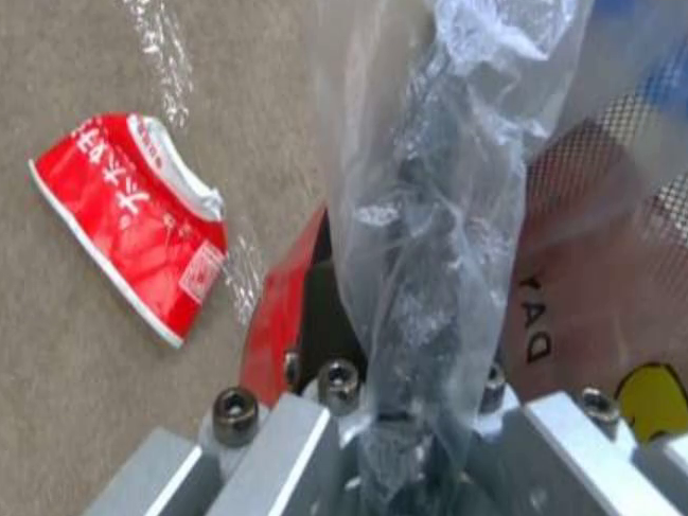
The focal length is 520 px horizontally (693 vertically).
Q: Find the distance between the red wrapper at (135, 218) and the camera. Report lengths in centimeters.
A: around 42.8 cm
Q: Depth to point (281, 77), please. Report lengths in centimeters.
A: around 54.4 cm
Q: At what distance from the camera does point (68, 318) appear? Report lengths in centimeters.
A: around 42.0 cm
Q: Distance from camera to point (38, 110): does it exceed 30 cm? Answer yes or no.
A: yes
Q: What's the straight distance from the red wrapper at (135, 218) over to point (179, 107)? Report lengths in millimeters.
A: around 110 mm
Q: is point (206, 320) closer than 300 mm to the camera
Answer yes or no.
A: no
